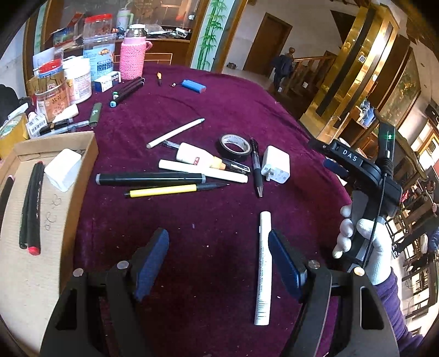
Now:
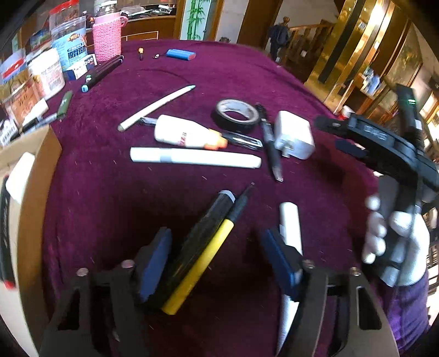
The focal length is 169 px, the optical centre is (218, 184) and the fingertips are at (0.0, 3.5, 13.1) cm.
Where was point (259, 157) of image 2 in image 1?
[248, 178]
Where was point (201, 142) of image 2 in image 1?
[208, 164]
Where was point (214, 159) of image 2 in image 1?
[216, 174]
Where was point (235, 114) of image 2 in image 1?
[233, 146]
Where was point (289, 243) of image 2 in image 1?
[264, 239]
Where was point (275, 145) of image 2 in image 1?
[261, 172]
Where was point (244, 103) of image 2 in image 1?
[241, 138]
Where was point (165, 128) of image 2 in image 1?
[184, 152]
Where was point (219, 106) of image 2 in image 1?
[222, 139]
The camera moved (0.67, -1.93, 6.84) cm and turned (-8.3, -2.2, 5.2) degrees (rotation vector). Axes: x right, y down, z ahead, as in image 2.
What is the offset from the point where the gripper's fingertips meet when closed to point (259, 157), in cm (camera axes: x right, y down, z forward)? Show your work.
Match in image 1: (248, 178)
Lens distortion: small
Without the rotation = (248, 178) rotated by (8.3, 2.2, -5.2) degrees = (254, 150)
Disparity in y = 150 - 157 = -7 px, too small to triangulate
Depth by eye ≈ 17.0 cm
Right of the camera = (x - centre x) × depth / focal length = (259 - 218) × 17.0 / 169 = 4.1 cm
Down from the camera = (y - centre y) × depth / focal length = (157 - 184) × 17.0 / 169 = -2.7 cm
Offset = (right, down, depth) - fingertips = (4.1, -2.7, 17.0) - (0.0, 3.5, 13.1) = (4.1, -6.2, 3.9) cm
Between the fingers? no
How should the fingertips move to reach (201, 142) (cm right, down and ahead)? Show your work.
Match in image 1: (208, 164)
Lens distortion: small
Without the rotation = (208, 164) rotated by (8.3, 2.2, -5.2) degrees = (211, 139)
Disparity in x = 211 - 201 = 10 px
Pixels from centre = 211 - 218 = -7 px
Depth = (focal length × move right - pixels from centre × move ahead) / disparity = (169 × 0.67 - (-7) × 6.84) / 10 = (113.23 - (-47.88)) / 10 = 161.11 / 10 = 16.1 cm
Right of the camera ≈ -1.6 cm
Down from the camera ≈ -4.2 cm
Offset = (right, down, depth) - fingertips = (-1.6, -4.2, 16.1) - (0.0, 3.5, 13.1) = (-1.6, -7.7, 3.0) cm
Between the fingers? no
